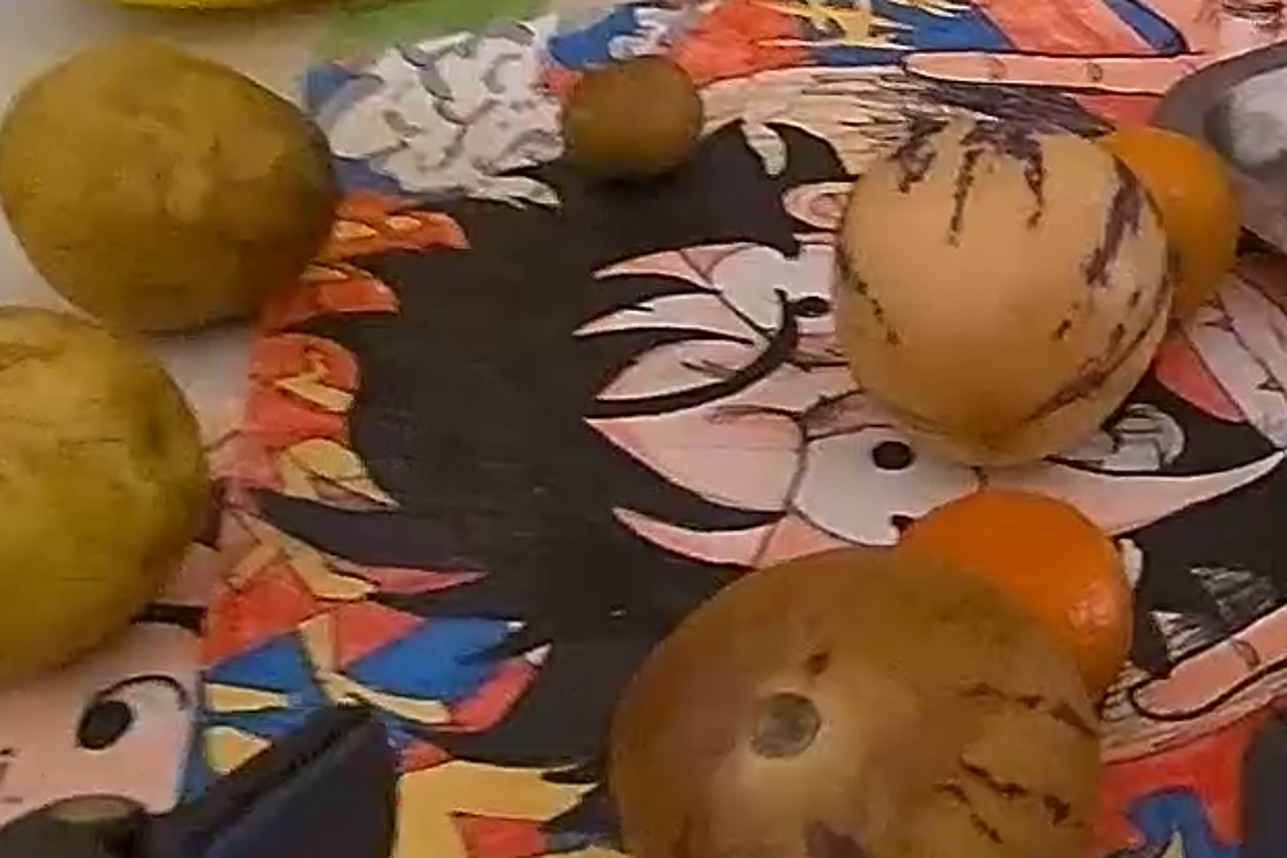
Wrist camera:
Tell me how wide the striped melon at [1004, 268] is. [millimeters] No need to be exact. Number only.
50
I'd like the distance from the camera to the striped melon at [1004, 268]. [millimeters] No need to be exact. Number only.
211
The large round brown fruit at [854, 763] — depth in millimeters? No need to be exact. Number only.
140
